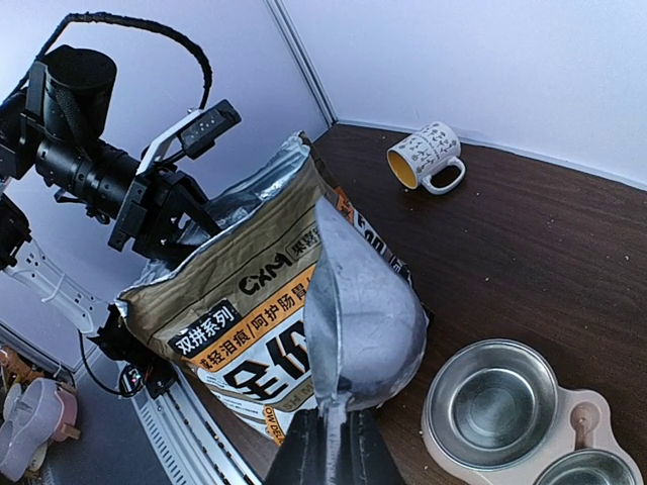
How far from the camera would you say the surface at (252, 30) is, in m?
0.738 metres.

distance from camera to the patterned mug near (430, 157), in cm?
57.7 centimetres.

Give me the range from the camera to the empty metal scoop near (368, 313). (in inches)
4.2 inches.

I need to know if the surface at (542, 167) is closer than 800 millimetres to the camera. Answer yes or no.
Yes.

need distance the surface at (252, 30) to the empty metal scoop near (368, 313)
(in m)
0.862 metres.

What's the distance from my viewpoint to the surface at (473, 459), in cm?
27.3 centimetres.

